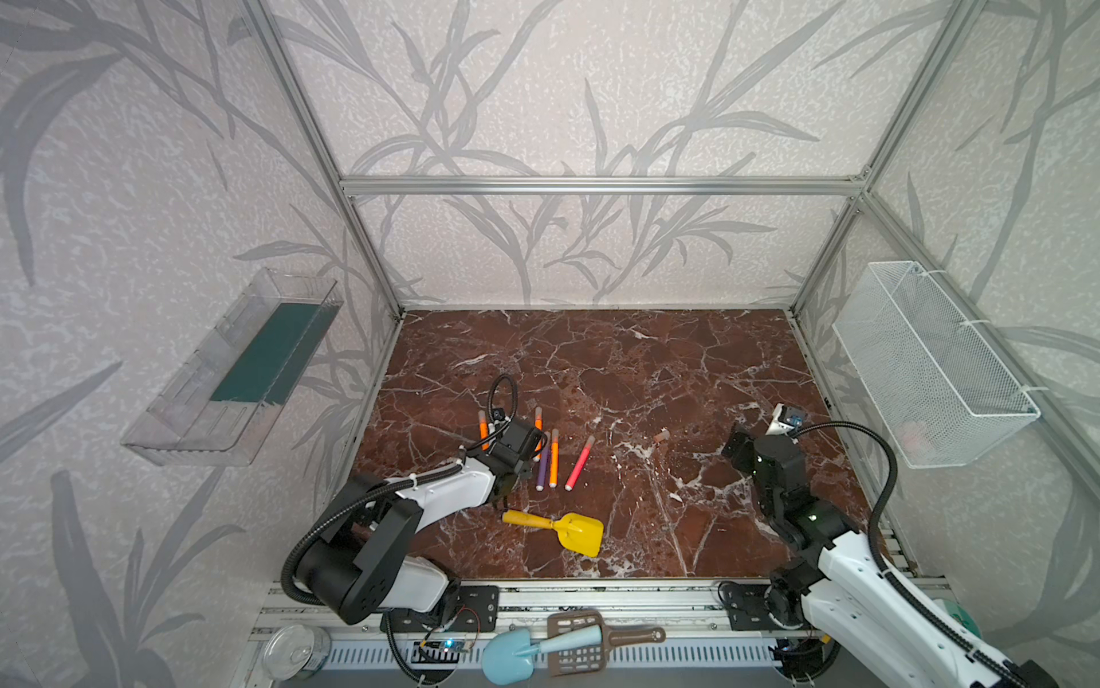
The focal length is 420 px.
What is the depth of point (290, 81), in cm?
78.4
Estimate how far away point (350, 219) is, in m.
1.006
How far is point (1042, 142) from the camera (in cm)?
62.6
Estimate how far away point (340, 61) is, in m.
0.788
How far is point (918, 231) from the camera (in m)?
0.852
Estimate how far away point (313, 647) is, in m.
0.670
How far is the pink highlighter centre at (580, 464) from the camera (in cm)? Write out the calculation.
Physical size ≈ 13.4 cm
Opposite edges: (567, 491), (594, 437)
Size in the image = √((594 - 567)² + (491 - 437)²) = 60 px
Depth = focal length · physical size / size in the image = 420 · 13.4 / 60 = 93.8 cm
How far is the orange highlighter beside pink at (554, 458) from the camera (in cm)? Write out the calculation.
Physical size ≈ 13.5 cm
Opposite edges: (554, 427), (554, 488)
Size in the image = 488 - 427 = 61 px
Depth = focal length · physical size / size in the image = 420 · 13.5 / 61 = 93.0 cm
